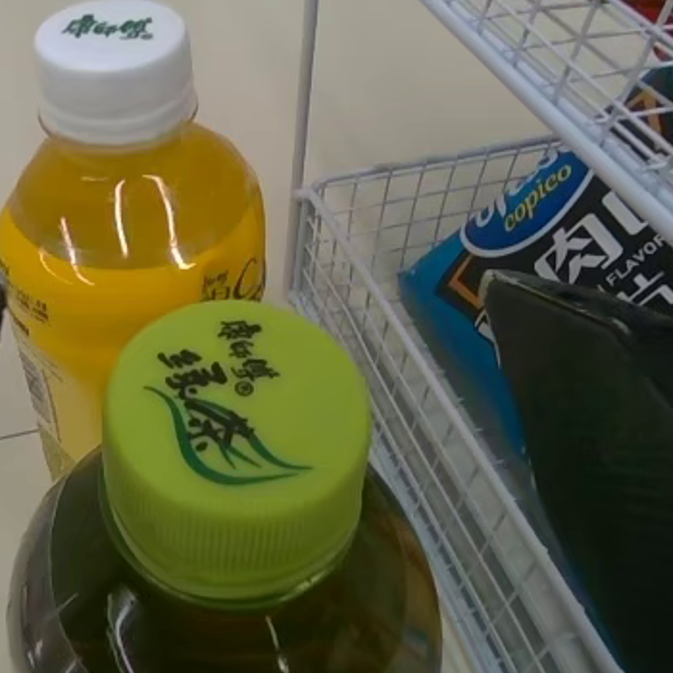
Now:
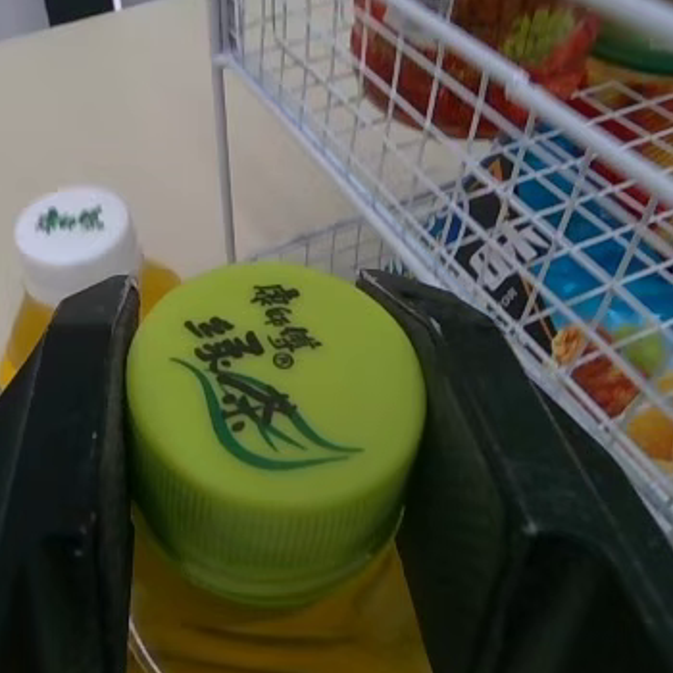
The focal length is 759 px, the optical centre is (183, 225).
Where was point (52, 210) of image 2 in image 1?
[88, 17]
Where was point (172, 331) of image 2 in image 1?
on the gripper
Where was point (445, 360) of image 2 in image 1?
on the gripper
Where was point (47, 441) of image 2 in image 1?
on the gripper
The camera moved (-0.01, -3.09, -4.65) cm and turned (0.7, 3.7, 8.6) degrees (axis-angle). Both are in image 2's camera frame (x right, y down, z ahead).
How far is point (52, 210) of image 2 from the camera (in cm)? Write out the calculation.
Match in image 1: (88, 17)
Lens distortion: small
Without the rotation = (88, 17) rotated by (-0.7, -3.7, -8.6) degrees = (9, 45)
Disparity in y = 45 - 210 = -165 px
Pixels from centre = 45 - 225 = -180 px
Depth = (focal length * move down - pixels from centre * move ahead) / disparity = (759 * (-3.09) - (-180) * (-4.65)) / (-165) = (-2345.31 - 837) / (-165) = -3182.31 / (-165) = 19.3 cm
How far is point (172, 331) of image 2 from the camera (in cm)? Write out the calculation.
Match in image 1: it moves with the camera, so can't triangulate
Estimated depth: about 8.2 cm
